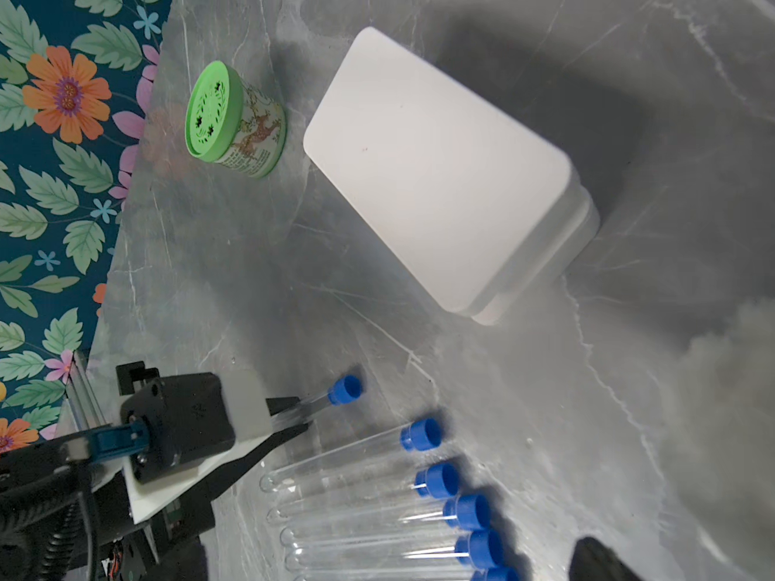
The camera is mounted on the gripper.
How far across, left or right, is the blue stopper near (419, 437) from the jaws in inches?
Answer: 0.8 in right
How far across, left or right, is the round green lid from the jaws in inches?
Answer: 5.0 in left
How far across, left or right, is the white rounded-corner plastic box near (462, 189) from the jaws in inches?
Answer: 1.3 in right
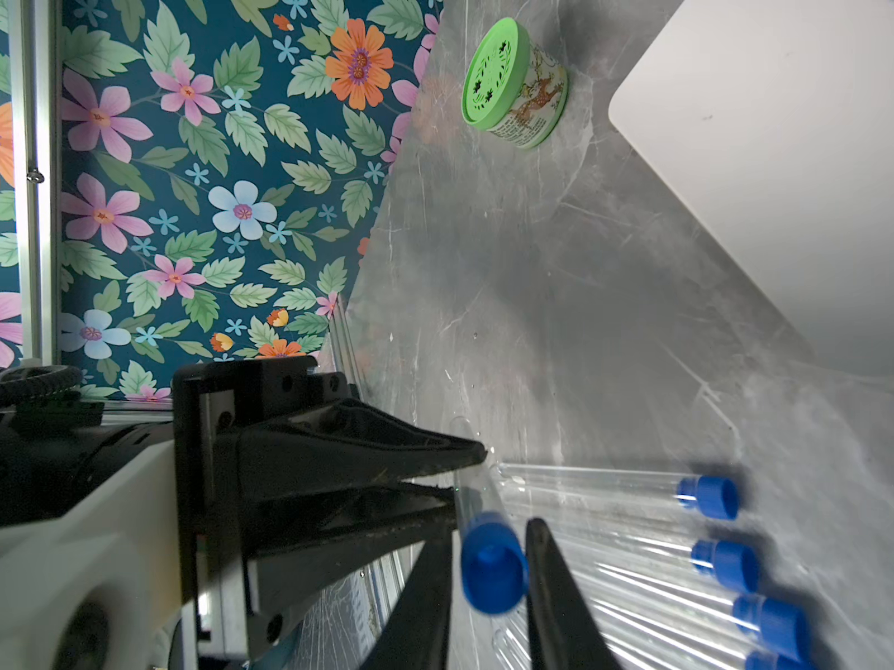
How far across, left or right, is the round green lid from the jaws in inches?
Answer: 0.4 in right
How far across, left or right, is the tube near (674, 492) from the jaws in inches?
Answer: 3.6 in right
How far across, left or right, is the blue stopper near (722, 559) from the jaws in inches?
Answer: 3.7 in right
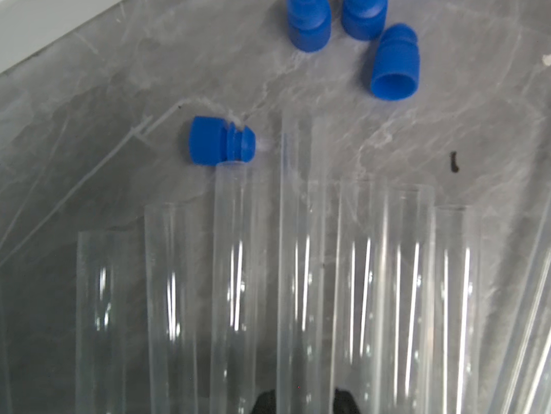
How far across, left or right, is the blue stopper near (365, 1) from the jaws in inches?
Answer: 0.7 in right
